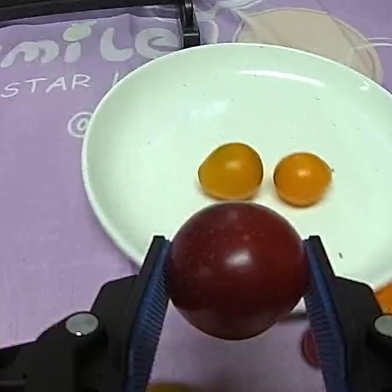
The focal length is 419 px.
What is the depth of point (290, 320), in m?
0.226
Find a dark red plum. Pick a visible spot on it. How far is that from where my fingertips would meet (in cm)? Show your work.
Where the fingertips would meet: at (233, 248), depth ≈ 13.1 cm
Dark red plum: at (236, 278), depth ≈ 9.4 cm
Ahead = object depth − fingertip depth = 9.4 − 13.1 = -3.7 cm
Right of the fingertips ≈ 0.1 cm
Down from the fingertips ≈ -0.3 cm
Distance = √(ahead² + right² + down²) = √((-3.7)² + 0.1² + (-0.3)²) = 3.7 cm
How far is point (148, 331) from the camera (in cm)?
8.4
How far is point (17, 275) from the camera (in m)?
0.225
